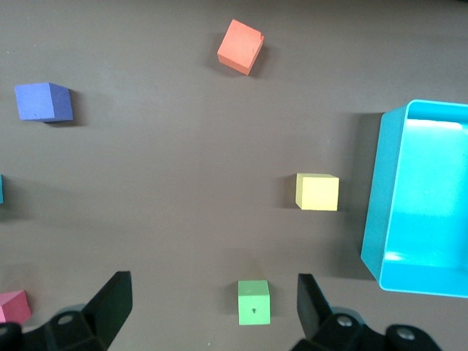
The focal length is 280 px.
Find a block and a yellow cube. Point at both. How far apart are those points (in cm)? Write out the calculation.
Block: at (243, 42), depth ~ 47.1 cm
Yellow cube: at (316, 189), depth ~ 49.6 cm
Offset across the image ~ 27.9 cm
Depth offset = 49.6 - 47.1 = 2.5 cm
Straight-line distance = sqrt(offset across the image**2 + depth offset**2) = sqrt(27.9**2 + 2.5**2) = 28.0 cm
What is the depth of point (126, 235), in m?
0.579
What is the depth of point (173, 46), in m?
0.529
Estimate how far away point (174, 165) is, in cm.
55.8
